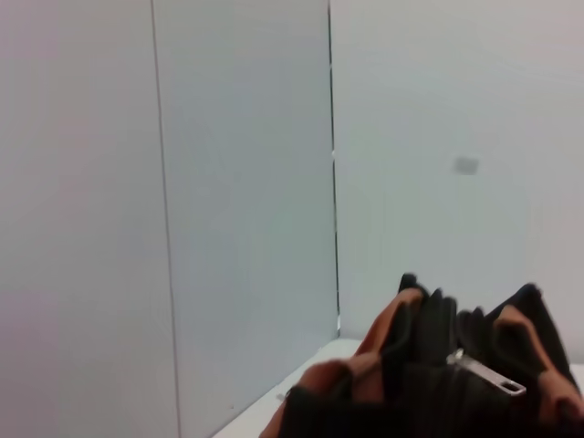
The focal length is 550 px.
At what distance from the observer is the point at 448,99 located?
2.521 ft

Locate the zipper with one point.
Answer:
(490, 376)

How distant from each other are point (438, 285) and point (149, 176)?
48.8 centimetres

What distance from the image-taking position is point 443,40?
75.9cm

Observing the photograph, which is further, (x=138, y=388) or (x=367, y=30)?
(x=367, y=30)

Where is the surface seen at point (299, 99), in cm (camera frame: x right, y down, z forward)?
(1.8, -16.3, 74.5)

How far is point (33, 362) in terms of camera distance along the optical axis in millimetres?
384

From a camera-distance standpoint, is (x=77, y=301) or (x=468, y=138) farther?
(x=468, y=138)

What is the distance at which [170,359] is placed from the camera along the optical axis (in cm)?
51.3

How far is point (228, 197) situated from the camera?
0.596 meters

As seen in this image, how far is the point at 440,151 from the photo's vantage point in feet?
2.570

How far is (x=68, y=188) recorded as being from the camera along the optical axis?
41.1cm

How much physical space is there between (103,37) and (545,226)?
0.591 metres

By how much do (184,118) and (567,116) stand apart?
0.490 m

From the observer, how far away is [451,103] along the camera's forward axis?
2.518 feet

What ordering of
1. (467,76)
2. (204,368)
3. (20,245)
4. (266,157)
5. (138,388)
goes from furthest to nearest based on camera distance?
(467,76) → (266,157) → (204,368) → (138,388) → (20,245)

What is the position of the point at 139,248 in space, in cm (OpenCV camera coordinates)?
(-12.5, 2.3, 47.5)

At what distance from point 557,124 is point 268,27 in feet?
1.267
